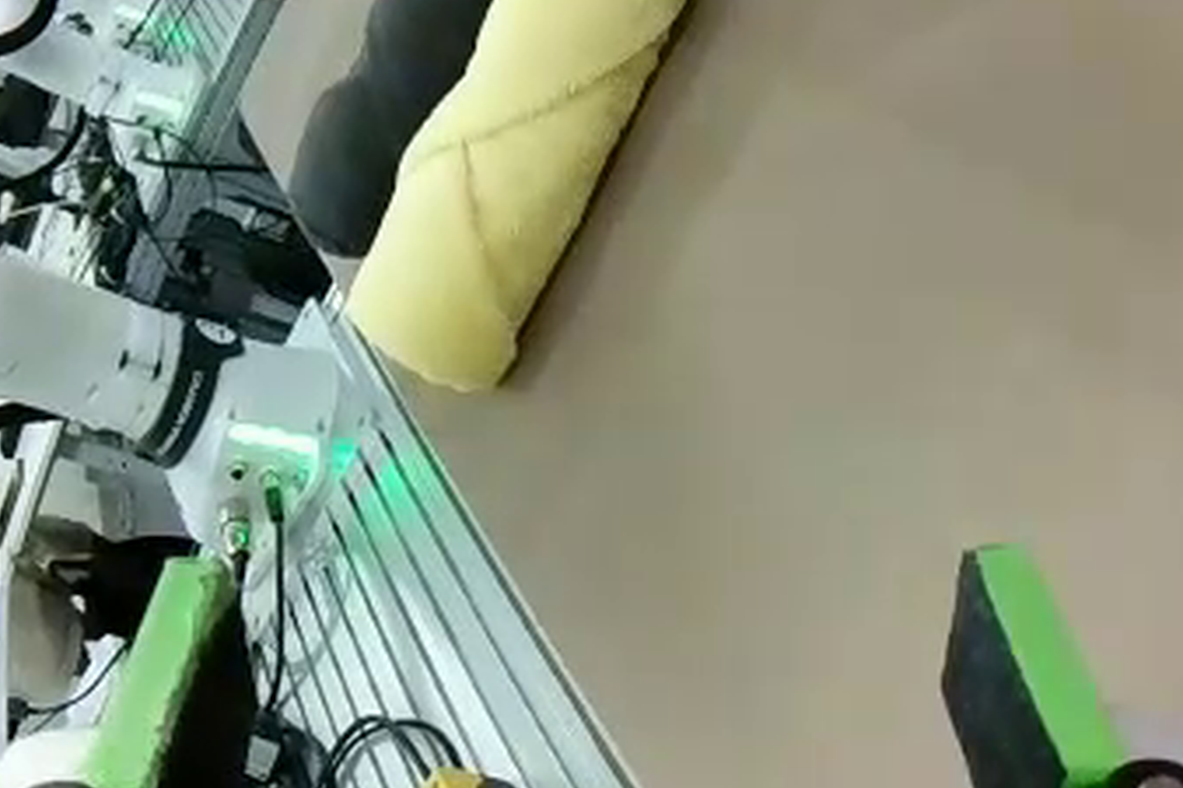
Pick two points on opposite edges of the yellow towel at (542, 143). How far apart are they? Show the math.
Actual span ≈ 7.2 cm
Endpoints: (448, 97), (599, 171)
Span in pixels = sqrt((599 - 448)^2 + (171 - 97)^2) = 168 px
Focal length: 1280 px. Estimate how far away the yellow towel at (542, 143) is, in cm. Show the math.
Distance from the camera = focal length * actual span / span in pixels = 1280 * 7.2 / 168 = 54.9 cm
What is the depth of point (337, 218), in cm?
67.2
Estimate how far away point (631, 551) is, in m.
0.45
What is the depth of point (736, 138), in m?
0.49
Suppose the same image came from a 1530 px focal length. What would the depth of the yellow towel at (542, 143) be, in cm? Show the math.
Distance from the camera = focal length * actual span / span in pixels = 1530 * 7.2 / 168 = 65.6 cm
